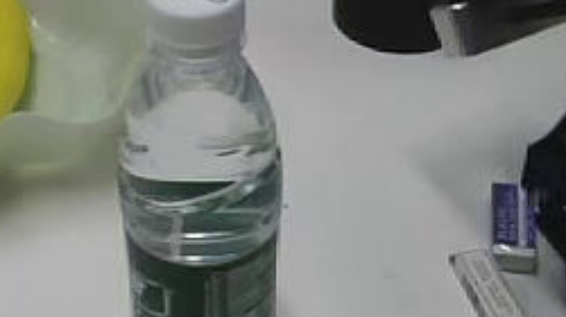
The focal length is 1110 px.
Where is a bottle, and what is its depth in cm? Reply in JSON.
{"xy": [198, 148], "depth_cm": 36.5}
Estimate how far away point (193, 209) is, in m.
0.378
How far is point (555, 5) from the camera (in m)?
0.427
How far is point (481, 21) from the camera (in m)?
0.431
